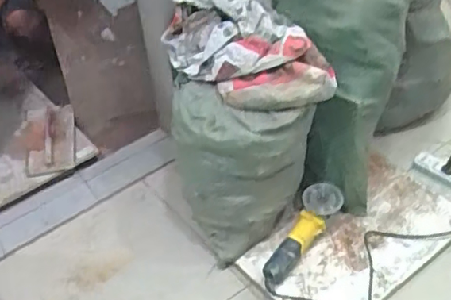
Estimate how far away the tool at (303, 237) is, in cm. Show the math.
Opposite edges: (339, 189), (265, 284)
True size parallel to the image plane ≈ 30.1 cm
Size in the image = √((339 - 265)² + (284 - 189)²) = 120 px
Focal length ≈ 580 px
Depth = focal length × true size / size in the image = 580 × 30.1 / 120 = 145.5 cm
